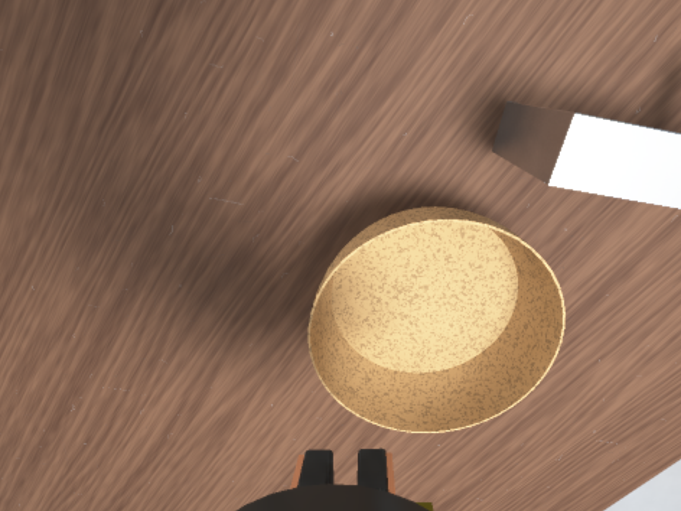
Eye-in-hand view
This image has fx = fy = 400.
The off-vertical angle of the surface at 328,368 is 5°.
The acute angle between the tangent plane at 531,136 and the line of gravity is 0°.
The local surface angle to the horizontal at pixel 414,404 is 81°.
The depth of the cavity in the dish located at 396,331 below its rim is 4.1 centimeters.
